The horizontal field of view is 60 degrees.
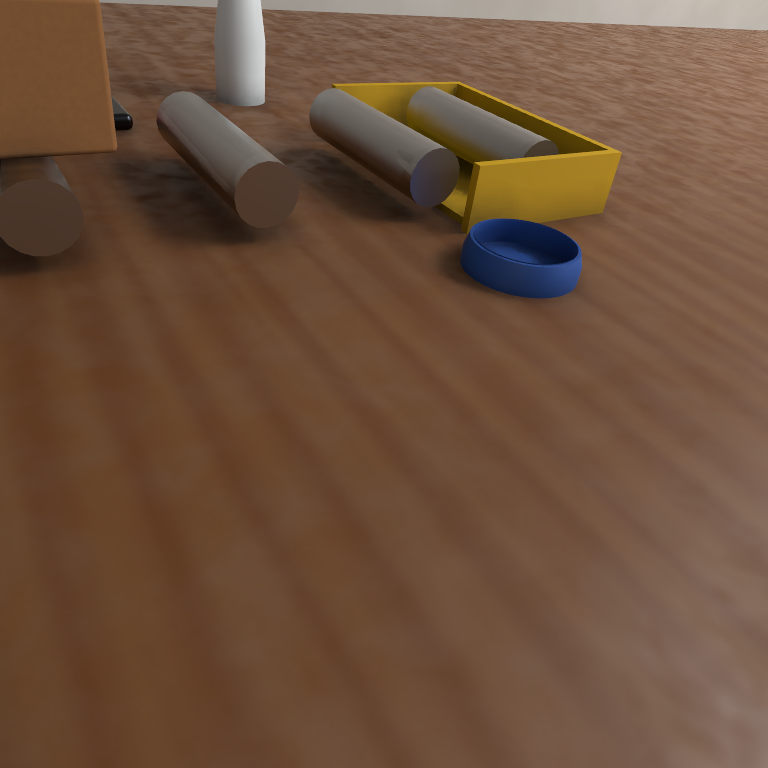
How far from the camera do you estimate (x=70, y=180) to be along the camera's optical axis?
66.6cm

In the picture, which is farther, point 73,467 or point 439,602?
point 73,467

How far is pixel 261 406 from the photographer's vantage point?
41.6 centimetres

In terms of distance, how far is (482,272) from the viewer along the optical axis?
582mm

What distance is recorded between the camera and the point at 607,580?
1.106 feet

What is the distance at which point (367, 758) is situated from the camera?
0.835 ft

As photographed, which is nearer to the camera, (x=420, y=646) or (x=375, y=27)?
(x=420, y=646)

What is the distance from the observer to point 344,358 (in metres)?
0.470

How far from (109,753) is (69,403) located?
0.215 meters

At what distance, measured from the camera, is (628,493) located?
0.391 meters

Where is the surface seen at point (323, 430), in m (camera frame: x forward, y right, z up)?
(0.405, -0.037, -0.028)

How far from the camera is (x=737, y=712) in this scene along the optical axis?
0.287 m

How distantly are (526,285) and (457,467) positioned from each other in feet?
0.774

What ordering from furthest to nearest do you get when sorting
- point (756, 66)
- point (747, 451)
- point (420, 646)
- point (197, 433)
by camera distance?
point (756, 66) > point (747, 451) > point (197, 433) > point (420, 646)

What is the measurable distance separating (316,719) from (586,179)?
630mm

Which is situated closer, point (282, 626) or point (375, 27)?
point (282, 626)

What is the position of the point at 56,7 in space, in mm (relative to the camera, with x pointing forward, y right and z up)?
(457, -225, 259)

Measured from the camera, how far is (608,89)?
53.52 inches

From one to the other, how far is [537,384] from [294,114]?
657 millimetres

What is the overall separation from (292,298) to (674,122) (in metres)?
0.971

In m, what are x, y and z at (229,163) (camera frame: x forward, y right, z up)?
(0.573, -0.133, 0.190)

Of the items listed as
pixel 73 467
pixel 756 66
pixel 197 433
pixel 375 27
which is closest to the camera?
pixel 73 467

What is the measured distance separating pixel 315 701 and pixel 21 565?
0.492 feet
